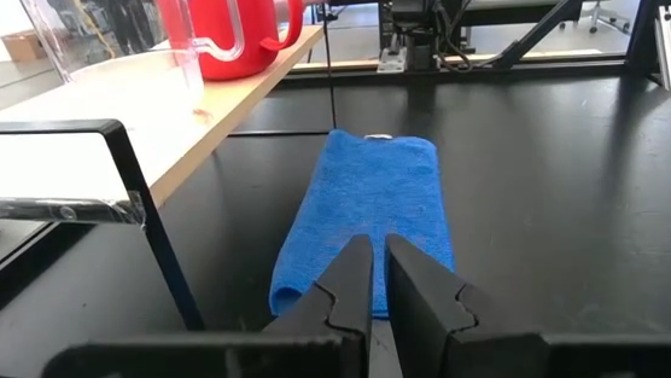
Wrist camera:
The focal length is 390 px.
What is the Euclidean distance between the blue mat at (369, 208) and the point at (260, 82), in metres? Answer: Looks like 0.160 metres.
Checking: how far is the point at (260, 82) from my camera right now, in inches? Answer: Around 11.9 inches.
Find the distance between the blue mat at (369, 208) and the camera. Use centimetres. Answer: The camera is 38.6 centimetres from the blue mat at (369, 208).
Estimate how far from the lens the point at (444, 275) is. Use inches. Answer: It's about 3.1 inches away.
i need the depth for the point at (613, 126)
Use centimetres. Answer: Close to 48.5 centimetres.
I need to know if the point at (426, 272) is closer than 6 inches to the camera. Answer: yes
